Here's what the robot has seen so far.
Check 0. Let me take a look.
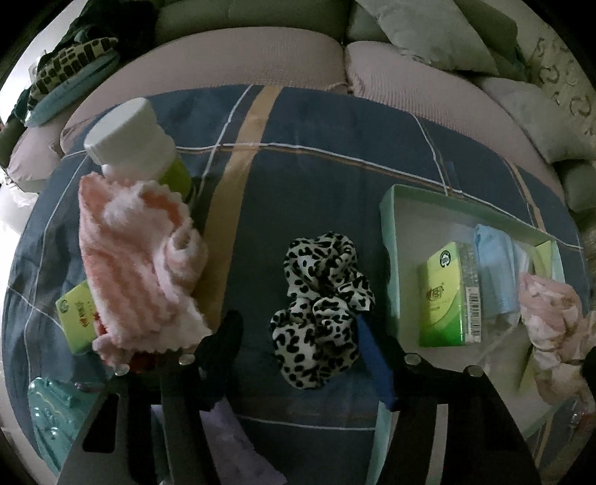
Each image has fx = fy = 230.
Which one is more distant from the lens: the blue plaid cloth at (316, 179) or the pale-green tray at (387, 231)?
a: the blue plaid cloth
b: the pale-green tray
a: the blue plaid cloth
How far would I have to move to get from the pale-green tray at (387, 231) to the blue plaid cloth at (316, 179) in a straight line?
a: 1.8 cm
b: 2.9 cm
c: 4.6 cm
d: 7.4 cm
d: 7.4 cm
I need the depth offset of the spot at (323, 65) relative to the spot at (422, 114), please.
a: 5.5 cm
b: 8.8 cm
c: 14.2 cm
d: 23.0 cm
a: 5.5 cm
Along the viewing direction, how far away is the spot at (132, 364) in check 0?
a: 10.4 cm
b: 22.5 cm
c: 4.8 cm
a: 10.4 cm
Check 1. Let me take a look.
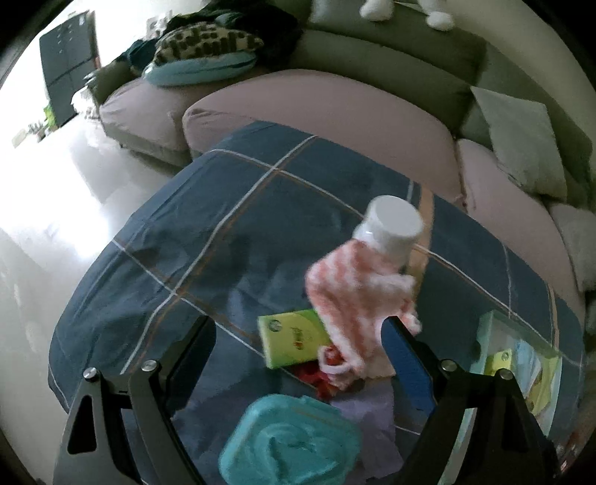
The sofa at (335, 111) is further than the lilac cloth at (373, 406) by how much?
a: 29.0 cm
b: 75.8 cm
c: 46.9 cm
a: 29.0 cm
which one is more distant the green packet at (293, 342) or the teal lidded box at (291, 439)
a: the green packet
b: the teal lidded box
a: the green packet
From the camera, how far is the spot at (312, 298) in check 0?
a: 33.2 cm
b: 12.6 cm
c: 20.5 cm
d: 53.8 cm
b: 12.6 cm
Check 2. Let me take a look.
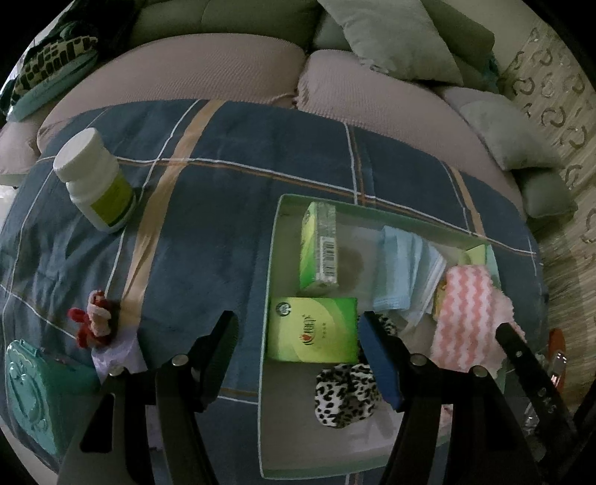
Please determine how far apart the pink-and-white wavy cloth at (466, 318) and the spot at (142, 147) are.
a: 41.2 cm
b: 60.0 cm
a: 41.2 cm
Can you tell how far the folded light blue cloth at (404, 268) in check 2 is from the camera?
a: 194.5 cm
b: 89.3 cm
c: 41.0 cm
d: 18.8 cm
d: 18.8 cm
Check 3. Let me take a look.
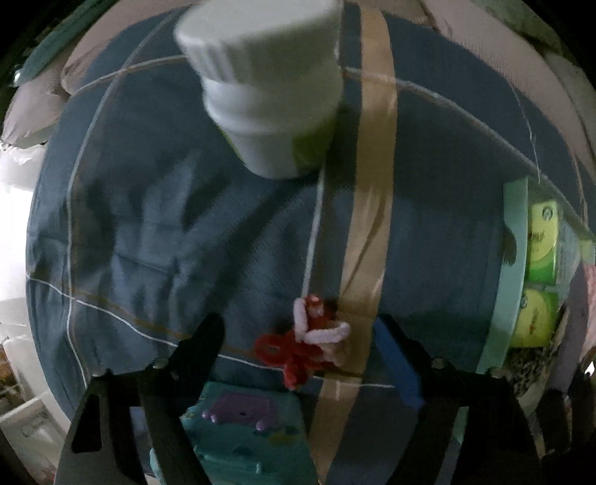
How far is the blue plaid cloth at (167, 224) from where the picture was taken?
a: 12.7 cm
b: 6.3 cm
a: 12.7 cm
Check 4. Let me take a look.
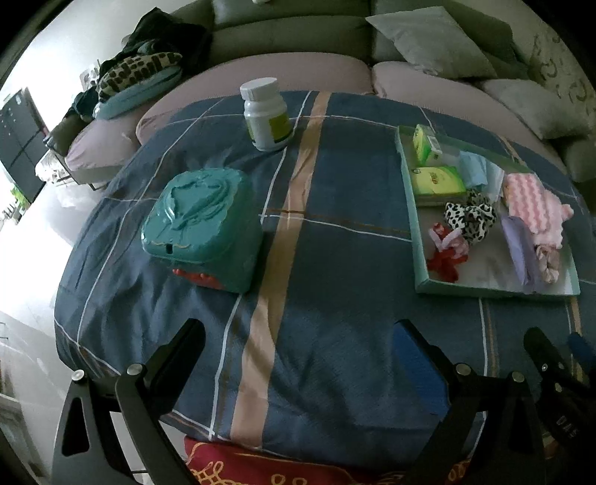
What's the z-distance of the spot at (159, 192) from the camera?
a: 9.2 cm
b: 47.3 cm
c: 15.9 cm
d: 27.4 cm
d: 27.4 cm
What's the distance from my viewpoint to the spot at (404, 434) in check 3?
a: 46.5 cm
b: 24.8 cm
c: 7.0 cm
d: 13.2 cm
d: 13.2 cm
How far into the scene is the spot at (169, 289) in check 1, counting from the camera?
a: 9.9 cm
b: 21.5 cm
b: 21.5 cm
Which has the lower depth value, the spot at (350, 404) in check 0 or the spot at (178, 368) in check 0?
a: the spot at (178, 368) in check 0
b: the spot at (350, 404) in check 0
a: the spot at (178, 368) in check 0
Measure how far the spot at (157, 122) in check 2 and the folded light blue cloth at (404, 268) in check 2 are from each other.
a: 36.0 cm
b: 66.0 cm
a: 36.0 cm
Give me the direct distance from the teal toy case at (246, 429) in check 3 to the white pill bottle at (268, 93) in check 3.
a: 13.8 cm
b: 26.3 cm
a: 13.8 cm
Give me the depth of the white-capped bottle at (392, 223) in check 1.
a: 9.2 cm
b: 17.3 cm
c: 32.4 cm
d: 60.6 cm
b: 17.3 cm
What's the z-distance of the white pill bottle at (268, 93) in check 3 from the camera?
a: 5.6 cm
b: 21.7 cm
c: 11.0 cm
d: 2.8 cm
a: 5.6 cm
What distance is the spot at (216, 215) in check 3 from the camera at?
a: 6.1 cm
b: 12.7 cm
b: 12.7 cm
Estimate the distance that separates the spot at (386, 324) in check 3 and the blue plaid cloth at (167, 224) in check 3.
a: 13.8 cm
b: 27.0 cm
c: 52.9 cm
a: 13.8 cm
